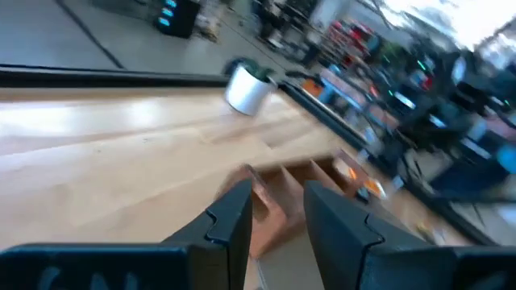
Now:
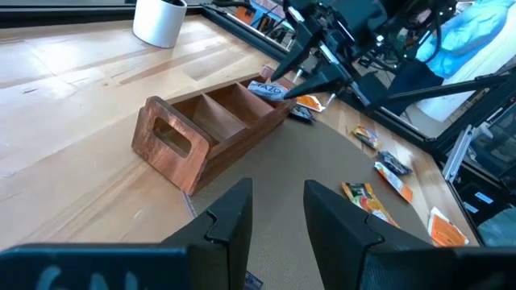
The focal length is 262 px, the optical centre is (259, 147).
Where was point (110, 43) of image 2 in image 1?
[208, 106]
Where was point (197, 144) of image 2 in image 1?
[275, 214]
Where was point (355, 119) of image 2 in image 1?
[420, 213]
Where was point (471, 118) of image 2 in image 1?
out of view
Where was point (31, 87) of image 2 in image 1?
[149, 137]
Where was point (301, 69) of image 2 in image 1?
[369, 153]
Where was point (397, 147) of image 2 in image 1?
hidden
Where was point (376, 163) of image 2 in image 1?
hidden
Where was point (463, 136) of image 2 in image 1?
out of view
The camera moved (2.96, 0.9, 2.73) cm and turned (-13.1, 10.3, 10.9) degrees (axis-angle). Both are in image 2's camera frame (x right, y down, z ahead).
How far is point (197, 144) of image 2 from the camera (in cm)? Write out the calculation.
Same point in image 1: (275, 214)
Lens distortion: small
Without the rotation = (275, 214) rotated by (13.1, -10.3, -10.9) degrees = (235, 153)
Disparity in x = 235 - 197 = 38 px
Pixels from centre = 235 - 259 = -24 px
Depth = (focal length * move right - pixels from centre * move ahead) / disparity = (262 * 2.96 - (-24) * 2.73) / 38 = (775.52 - (-65.52)) / 38 = 841.04 / 38 = 22.1 cm
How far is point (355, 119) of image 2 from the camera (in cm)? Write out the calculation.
Same point in image 1: (420, 213)
Lens distortion: small
Without the rotation = (420, 213) rotated by (13.1, -10.3, -10.9) degrees = (362, 125)
Disparity in x = 362 - 355 = 7 px, too small to triangulate
Depth ≈ 62.6 cm
